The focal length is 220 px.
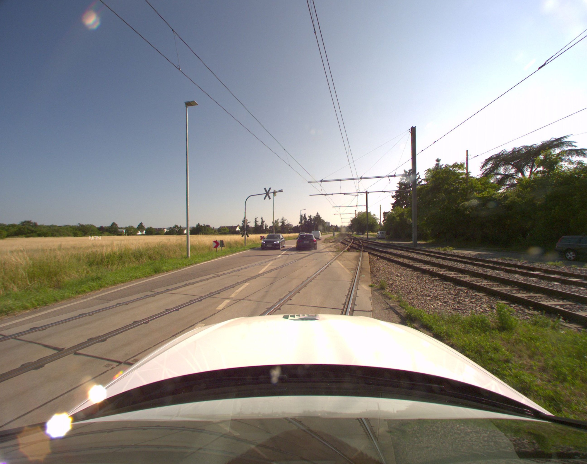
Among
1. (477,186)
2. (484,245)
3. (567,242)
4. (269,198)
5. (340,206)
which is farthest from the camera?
(340,206)

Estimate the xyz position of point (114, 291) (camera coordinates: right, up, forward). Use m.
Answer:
(-4.97, -1.62, 5.97)

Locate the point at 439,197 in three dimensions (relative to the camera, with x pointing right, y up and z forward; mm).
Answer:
(17940, 4097, 27802)

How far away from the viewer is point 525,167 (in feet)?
120

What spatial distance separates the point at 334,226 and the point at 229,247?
4777 cm

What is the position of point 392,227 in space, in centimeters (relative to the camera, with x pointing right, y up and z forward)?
(2087, 79, 4848)

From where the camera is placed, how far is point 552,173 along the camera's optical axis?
16625 mm

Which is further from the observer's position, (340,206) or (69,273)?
(340,206)

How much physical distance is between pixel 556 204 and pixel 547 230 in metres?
2.01

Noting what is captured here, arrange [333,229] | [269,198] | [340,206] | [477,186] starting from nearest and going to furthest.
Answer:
[269,198], [477,186], [340,206], [333,229]

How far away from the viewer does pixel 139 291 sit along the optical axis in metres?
5.95

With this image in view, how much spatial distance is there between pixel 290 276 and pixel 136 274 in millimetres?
5318

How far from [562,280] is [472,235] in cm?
2065

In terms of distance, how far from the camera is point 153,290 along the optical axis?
6074 mm

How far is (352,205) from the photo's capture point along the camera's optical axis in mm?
49523

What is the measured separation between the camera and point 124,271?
789 centimetres

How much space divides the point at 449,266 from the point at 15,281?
48.4 feet

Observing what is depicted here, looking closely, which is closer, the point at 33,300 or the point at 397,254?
the point at 33,300

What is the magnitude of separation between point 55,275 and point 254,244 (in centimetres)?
1814

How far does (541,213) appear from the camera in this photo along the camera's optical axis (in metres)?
18.4

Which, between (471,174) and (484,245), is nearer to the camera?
(484,245)

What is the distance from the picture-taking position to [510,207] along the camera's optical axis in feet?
74.3

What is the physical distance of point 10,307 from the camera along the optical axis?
171 inches
